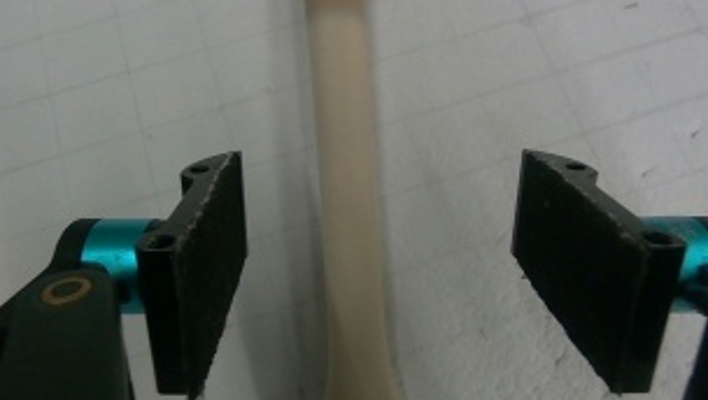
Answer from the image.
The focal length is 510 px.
Operator: Let me check the distance from the handle @ (343, 180) to the surface at (150, 159).
Robot: approx 5.4 cm
